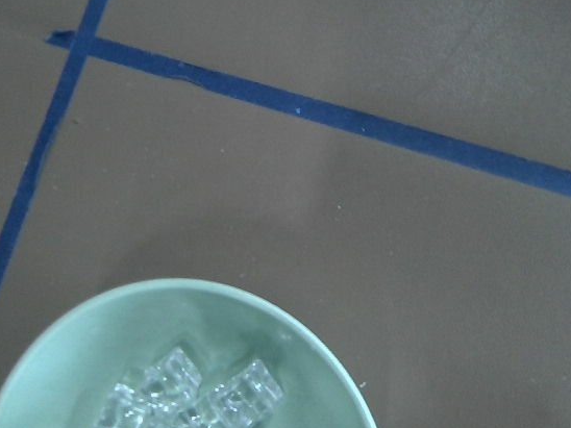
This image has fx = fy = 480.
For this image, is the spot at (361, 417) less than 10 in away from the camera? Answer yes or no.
Yes.
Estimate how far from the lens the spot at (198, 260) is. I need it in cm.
About 21.5 cm.
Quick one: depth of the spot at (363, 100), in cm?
About 21.1 cm.
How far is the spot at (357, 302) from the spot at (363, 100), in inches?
About 3.5 in.
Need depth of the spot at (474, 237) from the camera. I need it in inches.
About 7.8 in.
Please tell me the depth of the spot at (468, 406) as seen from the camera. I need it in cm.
About 19.2 cm.
